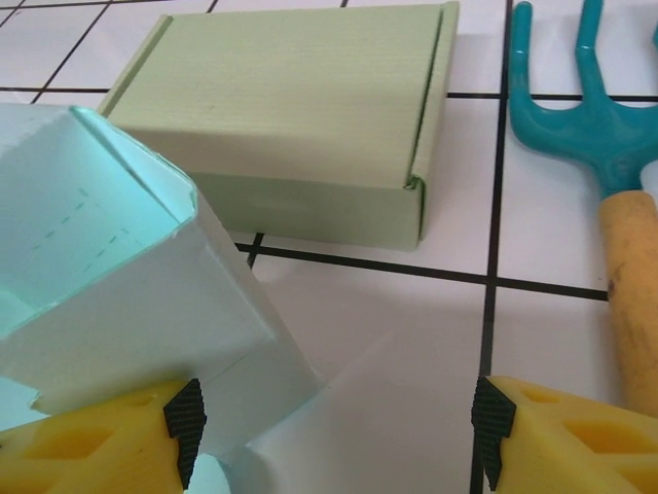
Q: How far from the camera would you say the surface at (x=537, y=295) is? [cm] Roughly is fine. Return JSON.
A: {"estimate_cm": 15}
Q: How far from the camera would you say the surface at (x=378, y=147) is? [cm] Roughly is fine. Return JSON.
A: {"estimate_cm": 14}
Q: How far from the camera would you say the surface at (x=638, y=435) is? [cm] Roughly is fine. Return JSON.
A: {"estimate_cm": 6}
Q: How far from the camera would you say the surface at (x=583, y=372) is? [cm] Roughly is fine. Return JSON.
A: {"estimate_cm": 13}
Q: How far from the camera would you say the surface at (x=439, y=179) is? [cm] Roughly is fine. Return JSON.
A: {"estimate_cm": 18}
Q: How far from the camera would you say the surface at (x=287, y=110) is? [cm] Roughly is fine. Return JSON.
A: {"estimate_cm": 16}
